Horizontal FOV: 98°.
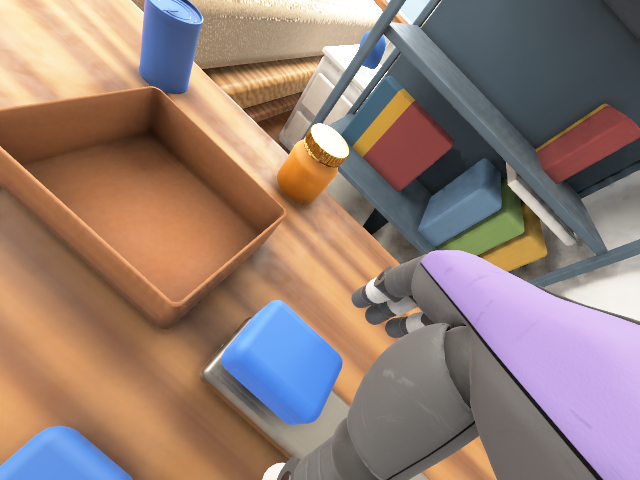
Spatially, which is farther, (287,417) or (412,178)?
(412,178)

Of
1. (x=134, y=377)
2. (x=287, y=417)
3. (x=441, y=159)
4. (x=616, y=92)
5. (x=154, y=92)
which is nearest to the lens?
(x=287, y=417)

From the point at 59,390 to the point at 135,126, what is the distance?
0.241 metres

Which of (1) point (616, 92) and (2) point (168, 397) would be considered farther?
(1) point (616, 92)

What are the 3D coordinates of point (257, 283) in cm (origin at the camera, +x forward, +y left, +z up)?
(28.9, 6.5, -4.6)

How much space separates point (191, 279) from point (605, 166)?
54.37 inches

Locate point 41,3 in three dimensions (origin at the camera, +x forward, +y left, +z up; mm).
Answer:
(320, 322, 274)

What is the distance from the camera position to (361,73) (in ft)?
4.403

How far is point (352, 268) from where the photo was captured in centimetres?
37.7

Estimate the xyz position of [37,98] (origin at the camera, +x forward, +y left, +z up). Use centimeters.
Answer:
(26.3, 26.8, 13.4)

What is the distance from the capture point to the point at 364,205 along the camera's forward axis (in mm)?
1359

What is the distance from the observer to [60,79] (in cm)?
28.5

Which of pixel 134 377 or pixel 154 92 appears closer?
pixel 134 377

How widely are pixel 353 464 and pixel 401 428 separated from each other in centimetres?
2.2

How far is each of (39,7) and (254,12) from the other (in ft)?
2.801

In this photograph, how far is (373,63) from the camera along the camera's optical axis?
50.44 inches

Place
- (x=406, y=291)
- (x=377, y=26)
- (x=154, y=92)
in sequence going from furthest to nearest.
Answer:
(x=377, y=26) → (x=154, y=92) → (x=406, y=291)

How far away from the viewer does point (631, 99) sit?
2.858 feet

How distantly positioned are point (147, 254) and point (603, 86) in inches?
52.56

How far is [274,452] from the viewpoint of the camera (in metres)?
0.223

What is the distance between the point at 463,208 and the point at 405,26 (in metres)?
0.602

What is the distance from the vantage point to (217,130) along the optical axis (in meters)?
0.370

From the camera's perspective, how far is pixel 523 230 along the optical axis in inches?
35.31
